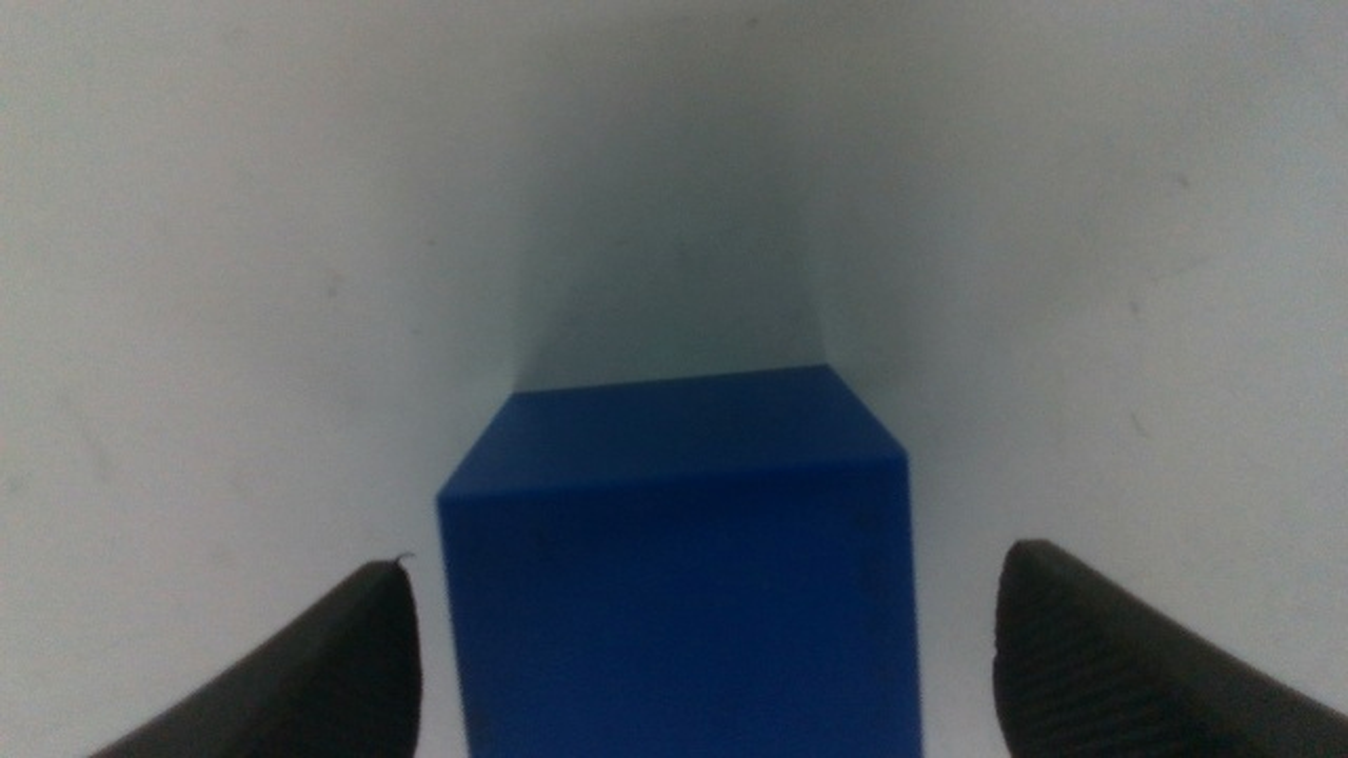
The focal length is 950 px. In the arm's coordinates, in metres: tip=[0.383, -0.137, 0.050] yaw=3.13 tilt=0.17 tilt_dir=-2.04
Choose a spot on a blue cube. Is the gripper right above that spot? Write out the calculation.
Blue cube: at (679, 569)
Going straight down, the gripper lands at: (704, 627)
Offset right in the image ≈ -0.003 m
Offset up in the image ≈ 0.014 m
Image right, in the arm's axes = (cos(yaw), sin(yaw)) = (cos(3.13), sin(3.13)) = (-1.000, 0.012)
Image up, in the arm's axes = (-sin(yaw), cos(yaw)) = (-0.012, -1.000)
Move = offset right × image right + offset up × image up = -0.003 × (-1.000, 0.012) + 0.014 × (-0.012, -1.000) = (0.003, -0.014) m
Goal = tip + move = (0.383, -0.137) + (0.003, -0.014) = (0.386, -0.151) m
Length of the move = √(0.003² + (-0.014)²) = 0.014 m
Lined up (within 0.02 m)? 0.014 < 0.02, so yes
